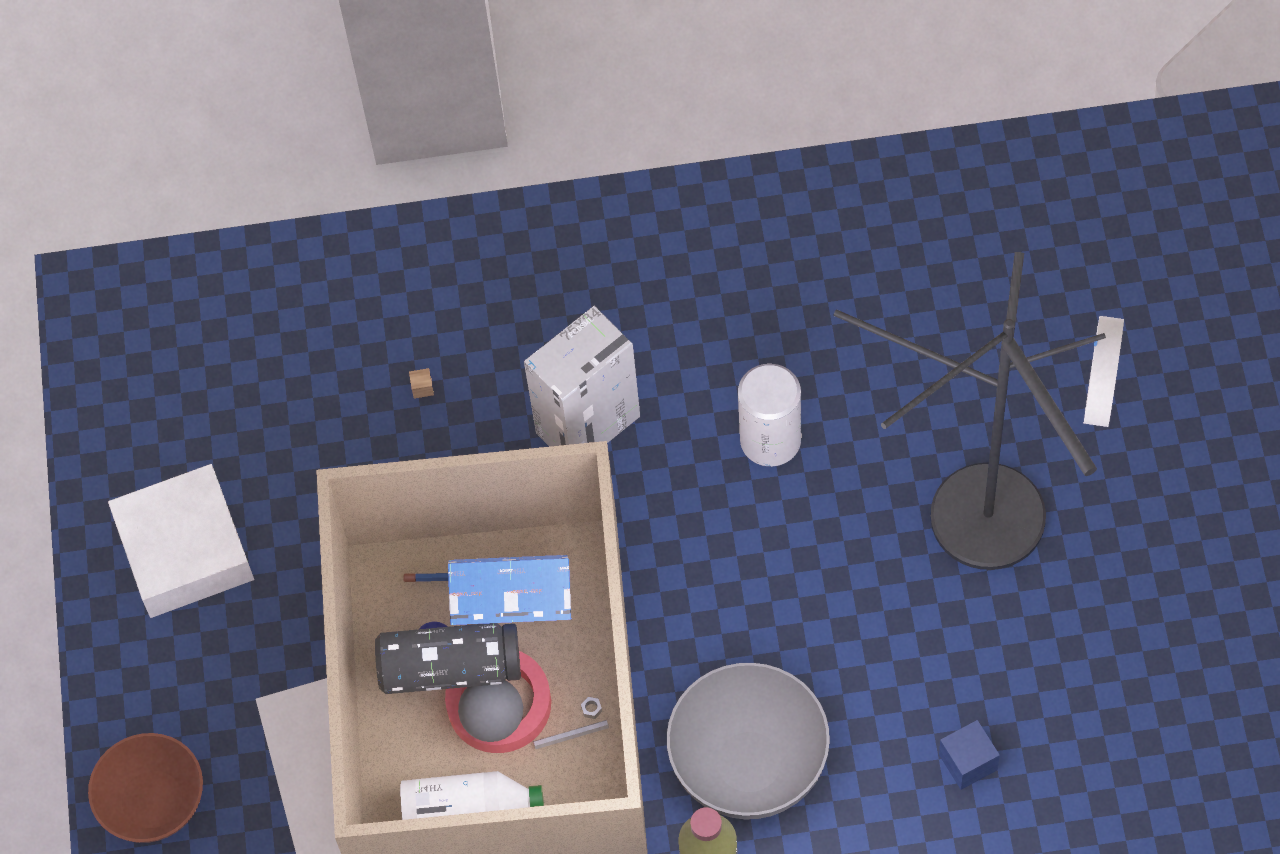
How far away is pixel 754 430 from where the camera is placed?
3565mm

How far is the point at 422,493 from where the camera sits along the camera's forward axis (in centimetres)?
351.7

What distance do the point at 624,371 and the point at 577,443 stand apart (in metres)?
0.103

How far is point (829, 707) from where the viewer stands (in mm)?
3513

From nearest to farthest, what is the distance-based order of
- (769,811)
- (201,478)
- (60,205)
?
1. (769,811)
2. (201,478)
3. (60,205)

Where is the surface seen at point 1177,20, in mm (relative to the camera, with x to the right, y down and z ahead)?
(790, -598, 4964)

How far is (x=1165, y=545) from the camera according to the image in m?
3.576

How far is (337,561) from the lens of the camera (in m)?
3.476

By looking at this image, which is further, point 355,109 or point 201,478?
point 355,109

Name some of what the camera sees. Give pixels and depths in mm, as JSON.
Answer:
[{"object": "block", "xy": [421, 383], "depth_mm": 3677}, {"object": "bowl", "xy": [145, 787], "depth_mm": 3505}]

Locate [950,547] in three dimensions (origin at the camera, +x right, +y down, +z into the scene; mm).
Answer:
(328, 127, 3571)

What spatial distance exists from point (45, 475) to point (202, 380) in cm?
107.0

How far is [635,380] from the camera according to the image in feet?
11.785

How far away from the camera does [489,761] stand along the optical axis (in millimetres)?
3500

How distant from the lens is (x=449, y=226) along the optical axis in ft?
12.429

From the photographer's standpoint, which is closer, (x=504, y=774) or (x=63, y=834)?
(x=504, y=774)

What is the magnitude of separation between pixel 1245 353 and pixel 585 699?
2.677 feet

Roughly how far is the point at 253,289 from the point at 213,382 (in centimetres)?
12.2
